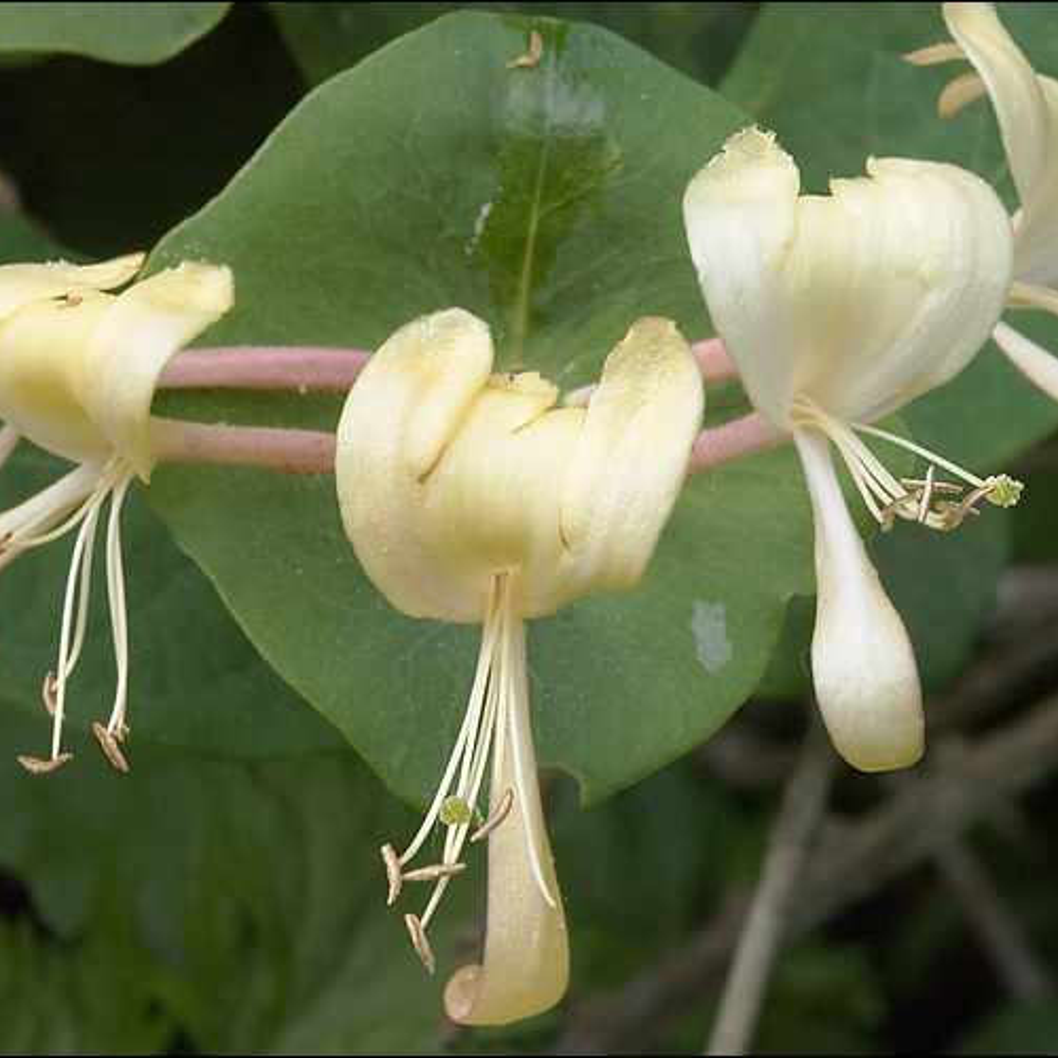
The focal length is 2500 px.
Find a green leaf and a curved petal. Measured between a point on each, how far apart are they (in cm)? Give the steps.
Green leaf: at (551, 305), depth: about 18.5 cm
Curved petal: at (511, 881), depth: about 15.8 cm
Difference across the image: about 3.9 cm
Depth difference = 18.5 - 15.8 = 2.7 cm
Straight-line distance = sqrt(difference across the image^2 + depth difference^2) = sqrt(3.9^2 + 2.7^2) = 4.7 cm
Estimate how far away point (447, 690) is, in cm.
18.0
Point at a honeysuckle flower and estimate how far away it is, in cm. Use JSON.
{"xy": [508, 563], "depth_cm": 15.5}
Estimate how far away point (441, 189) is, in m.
0.181
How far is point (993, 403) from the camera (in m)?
0.213
